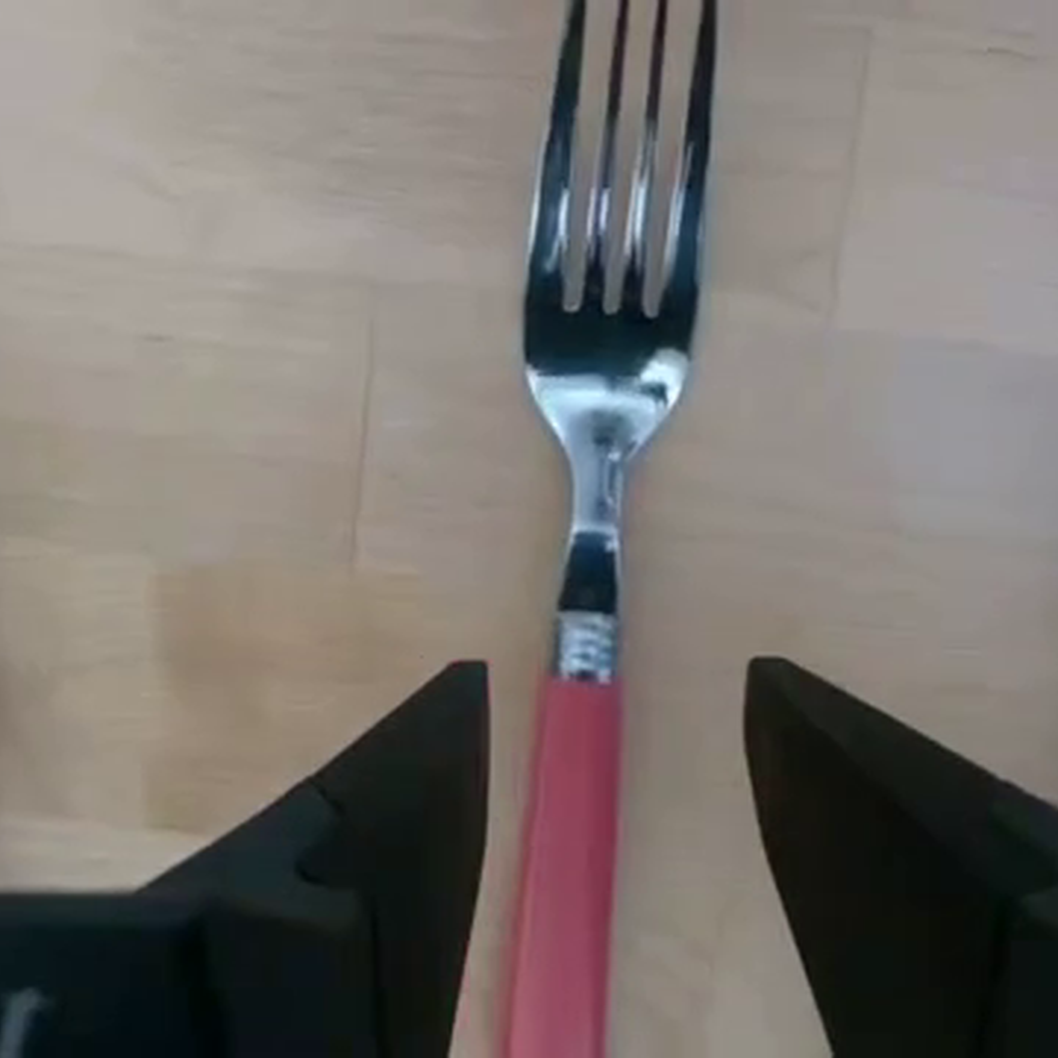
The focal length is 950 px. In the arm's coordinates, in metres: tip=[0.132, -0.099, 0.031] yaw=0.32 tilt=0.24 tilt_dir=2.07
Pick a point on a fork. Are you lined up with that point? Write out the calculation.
Fork: pixel (595, 504)
Spot straight below the gripper: (601, 635)
Error right in the image ≈ -0.001 m
Error up in the image ≈ 0.018 m
Image right, in the arm's axes = (cos(yaw), sin(yaw)) = (cos(0.32), sin(0.32)) = (0.949, 0.315)
Image up, in the arm's axes = (-sin(yaw), cos(yaw)) = (-0.315, 0.949)
Move = error right × image right + error up × image up = -0.001 × (0.949, 0.315) + 0.018 × (-0.315, 0.949) = (-0.007, 0.017) m
New position = tip + move = (0.132, -0.099) + (-0.007, 0.017) = (0.125, -0.082) m
Length of the move = √((-0.007)² + 0.017²) = 0.018 m
Lined up (within 0.02 m)? 0.018 < 0.02, so yes
